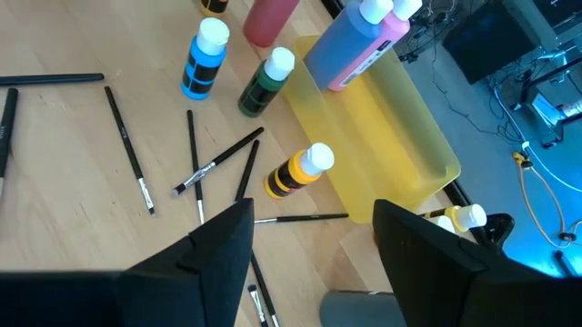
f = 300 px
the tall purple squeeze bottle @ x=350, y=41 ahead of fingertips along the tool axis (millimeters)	256
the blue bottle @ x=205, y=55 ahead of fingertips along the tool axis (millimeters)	204
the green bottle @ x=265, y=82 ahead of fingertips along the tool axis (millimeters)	227
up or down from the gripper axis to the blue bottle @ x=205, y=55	up
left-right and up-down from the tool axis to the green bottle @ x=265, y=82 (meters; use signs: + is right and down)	[-0.037, -0.024]
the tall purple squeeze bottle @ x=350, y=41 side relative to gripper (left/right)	right
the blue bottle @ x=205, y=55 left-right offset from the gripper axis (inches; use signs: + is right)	-3.6
